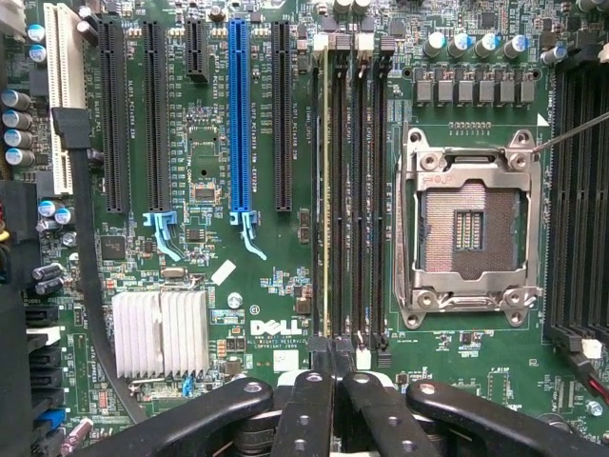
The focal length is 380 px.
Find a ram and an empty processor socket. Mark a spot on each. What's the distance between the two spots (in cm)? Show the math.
Ram: at (327, 190), depth ≈ 18.9 cm
Empty processor socket: at (466, 228), depth ≈ 19.2 cm
Difference across the image ≈ 7.4 cm
Depth difference = 19.2 − 18.9 = 0.3 cm
Straight-line distance = √(difference across the image² + depth difference²) = √(7.4² + 0.3²) = 7.4 cm
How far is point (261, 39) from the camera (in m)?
0.185
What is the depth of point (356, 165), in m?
0.189
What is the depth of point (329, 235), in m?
0.191
